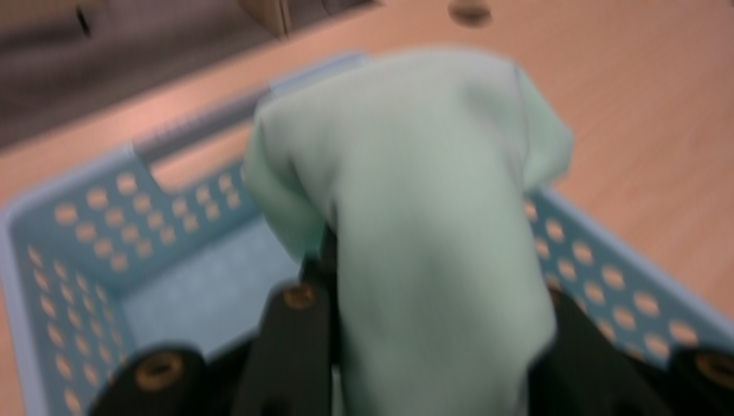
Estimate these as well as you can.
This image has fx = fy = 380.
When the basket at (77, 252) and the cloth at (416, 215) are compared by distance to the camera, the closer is the cloth.
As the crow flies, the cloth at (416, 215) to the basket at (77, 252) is 21.1 cm.
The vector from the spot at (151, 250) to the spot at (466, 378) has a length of 22.4 cm.
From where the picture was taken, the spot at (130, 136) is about 32.0 cm away.
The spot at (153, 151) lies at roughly 19.5 cm from the camera.
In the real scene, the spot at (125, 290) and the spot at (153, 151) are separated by 9.5 cm, point to point.
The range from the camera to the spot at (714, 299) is 22.6 cm.
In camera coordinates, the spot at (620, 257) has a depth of 15.3 cm.
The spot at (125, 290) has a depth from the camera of 23.0 cm.
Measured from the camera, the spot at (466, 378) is 6.2 cm away.
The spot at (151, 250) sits 22.9 cm from the camera.
